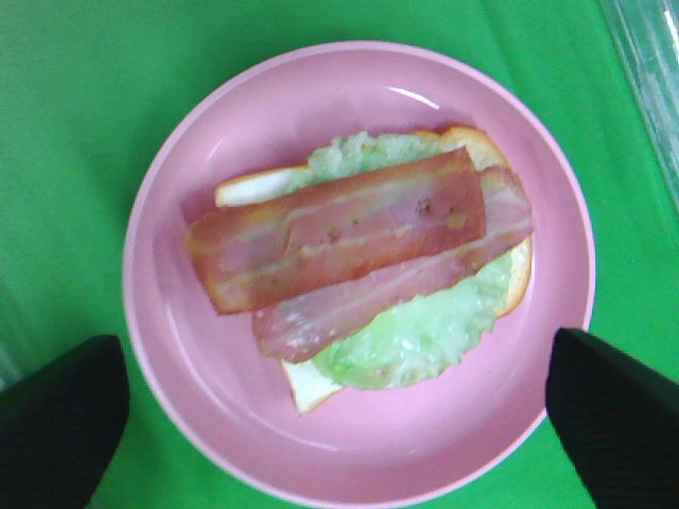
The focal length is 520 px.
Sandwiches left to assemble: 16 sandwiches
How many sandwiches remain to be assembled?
There are 16 sandwiches left to assemble.
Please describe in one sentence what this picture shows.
The picture shows an open sandwich of bread, lettuce and bacon on a round pink plate, viewed from above.
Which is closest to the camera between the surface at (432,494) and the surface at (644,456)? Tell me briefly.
The surface at (644,456) is nearer.
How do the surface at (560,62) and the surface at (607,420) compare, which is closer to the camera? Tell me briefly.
The surface at (607,420) sits closer.
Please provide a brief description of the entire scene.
A round pink plate holding bread, lettuce and strips of bacon rests on a green surface. Two dark gripper fingers are visible at the lower left and lower right of the view. A transparent object is partly visible at the upper right edge.
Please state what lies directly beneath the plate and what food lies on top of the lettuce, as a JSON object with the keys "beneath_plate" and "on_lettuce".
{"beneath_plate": "green surface", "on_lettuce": "bacon"}
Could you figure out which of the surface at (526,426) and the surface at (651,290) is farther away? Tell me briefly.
The surface at (651,290) is the more distant one.
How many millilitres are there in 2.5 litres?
There are 2,500 millilitres in 2.5 litres.
